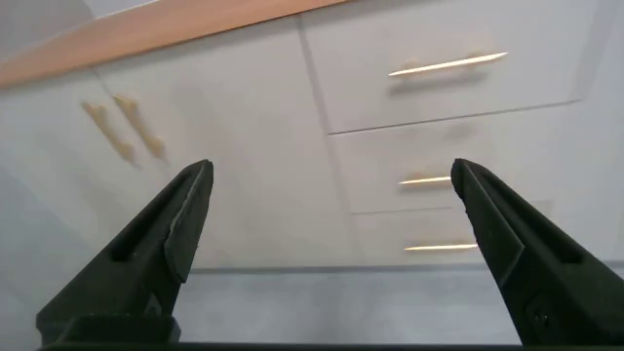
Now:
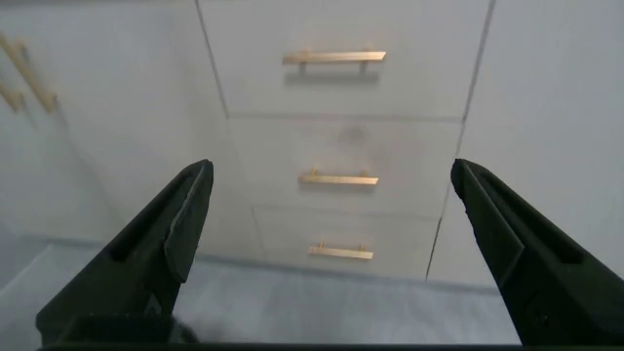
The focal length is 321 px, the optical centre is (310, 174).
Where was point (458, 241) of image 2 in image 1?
[562, 219]
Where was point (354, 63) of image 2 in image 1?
[463, 67]
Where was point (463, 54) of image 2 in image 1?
[577, 39]
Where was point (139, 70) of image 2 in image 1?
[248, 106]
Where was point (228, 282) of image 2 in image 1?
[326, 290]
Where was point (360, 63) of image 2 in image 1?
[469, 66]
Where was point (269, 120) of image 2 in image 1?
[373, 132]
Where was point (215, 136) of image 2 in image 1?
[319, 155]
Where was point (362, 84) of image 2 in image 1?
[469, 84]
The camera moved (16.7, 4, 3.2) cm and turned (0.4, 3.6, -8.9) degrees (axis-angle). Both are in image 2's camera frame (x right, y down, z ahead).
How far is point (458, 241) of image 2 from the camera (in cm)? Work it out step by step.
In image 1: (562, 219)
Lens distortion: small
Corrected for the turn = (562, 219) rotated by (-0.4, -3.6, 8.9) degrees = (522, 255)
Parallax in x = 522 - 458 = 64 px
Pixels from centre = 522 - 310 = 212 px
Depth = (focal length * move right - pixels from centre * move ahead) / parallax = (321 * 16.7 - 212 * 3.2) / 64 = (5360.7 - 678.4) / 64 = 4682.3 / 64 = 73.2 cm
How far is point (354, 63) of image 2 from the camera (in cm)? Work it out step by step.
In image 1: (463, 67)
Lens distortion: small
Corrected for the turn = (463, 67) rotated by (-0.4, -3.6, 8.9) degrees = (453, 95)
Parallax in x = 453 - 354 = 99 px
Pixels from centre = 453 - 310 = 143 px
Depth = (focal length * move right - pixels from centre * move ahead) / parallax = (321 * 16.7 - 143 * 3.2) / 99 = (5360.7 - 457.6) / 99 = 4903.1 / 99 = 49.5 cm
